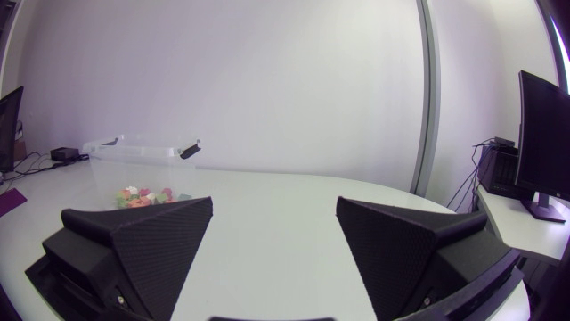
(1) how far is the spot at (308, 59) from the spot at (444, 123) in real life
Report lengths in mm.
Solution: About 796 mm.
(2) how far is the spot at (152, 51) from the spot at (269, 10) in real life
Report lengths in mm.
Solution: About 539 mm.
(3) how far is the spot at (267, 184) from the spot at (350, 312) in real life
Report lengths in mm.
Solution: About 516 mm.
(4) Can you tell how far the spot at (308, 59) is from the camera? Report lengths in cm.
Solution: Maybe 73.3 cm.
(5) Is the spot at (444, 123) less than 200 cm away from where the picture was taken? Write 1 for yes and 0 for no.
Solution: 1
